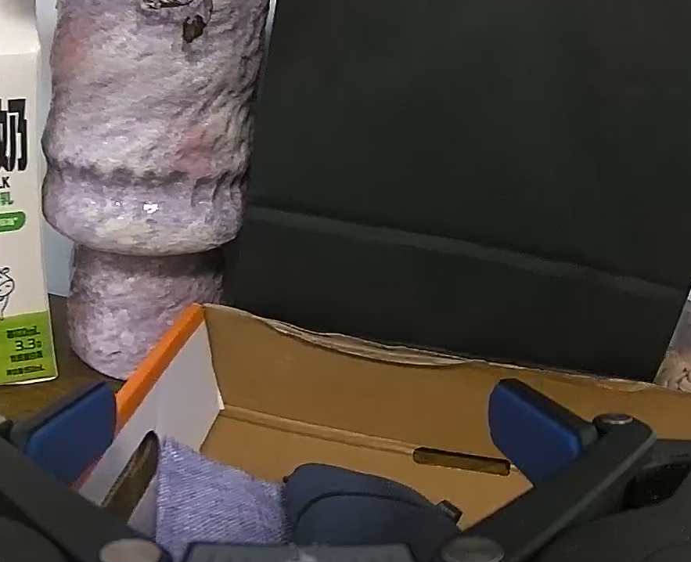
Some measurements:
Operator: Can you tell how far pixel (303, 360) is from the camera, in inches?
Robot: About 12.4 in
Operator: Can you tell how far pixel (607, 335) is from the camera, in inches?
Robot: About 12.1 in
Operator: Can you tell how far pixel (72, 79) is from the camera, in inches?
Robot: About 10.4 in
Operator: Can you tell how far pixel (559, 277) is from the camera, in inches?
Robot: About 11.8 in
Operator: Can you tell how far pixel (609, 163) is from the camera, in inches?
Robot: About 10.8 in
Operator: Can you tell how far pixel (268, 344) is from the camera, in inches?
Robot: About 12.4 in
